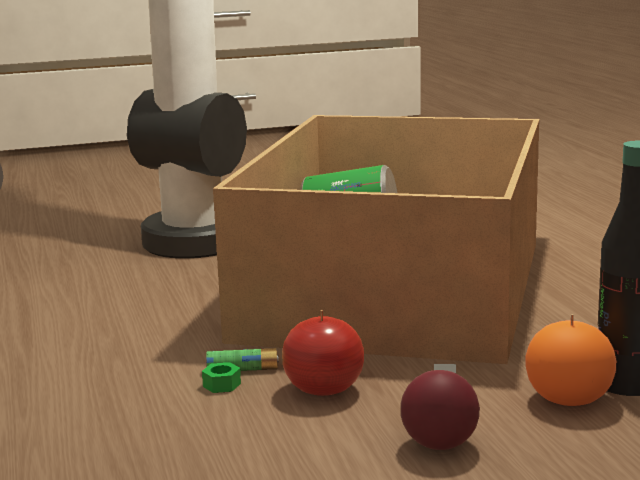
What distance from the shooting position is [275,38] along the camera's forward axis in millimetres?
2179

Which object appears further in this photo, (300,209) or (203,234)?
(203,234)

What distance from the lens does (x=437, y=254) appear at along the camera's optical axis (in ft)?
3.56

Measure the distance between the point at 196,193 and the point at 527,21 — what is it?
284.7 centimetres

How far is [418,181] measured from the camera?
1.48 m

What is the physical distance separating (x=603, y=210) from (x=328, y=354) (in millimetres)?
753

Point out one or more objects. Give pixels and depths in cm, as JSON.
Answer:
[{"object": "battery", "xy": [246, 358], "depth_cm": 109.4}, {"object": "ball", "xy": [440, 409], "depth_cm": 90.0}]

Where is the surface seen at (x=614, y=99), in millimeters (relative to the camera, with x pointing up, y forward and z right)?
(315, 2483, 661)

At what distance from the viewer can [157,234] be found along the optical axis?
4.798 ft

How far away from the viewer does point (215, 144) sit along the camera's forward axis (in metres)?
1.44

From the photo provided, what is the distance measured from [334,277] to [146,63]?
133.8cm

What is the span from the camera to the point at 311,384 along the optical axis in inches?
39.98

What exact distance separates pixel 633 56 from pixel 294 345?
2366mm

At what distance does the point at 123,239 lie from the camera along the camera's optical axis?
5.100 ft

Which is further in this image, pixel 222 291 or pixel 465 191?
pixel 465 191

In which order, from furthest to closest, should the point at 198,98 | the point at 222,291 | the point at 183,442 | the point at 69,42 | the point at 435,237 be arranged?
the point at 69,42, the point at 198,98, the point at 222,291, the point at 435,237, the point at 183,442

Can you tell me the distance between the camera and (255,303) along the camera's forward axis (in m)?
1.15

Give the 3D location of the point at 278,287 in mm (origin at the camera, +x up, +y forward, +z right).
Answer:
(-49, 1140, -43)
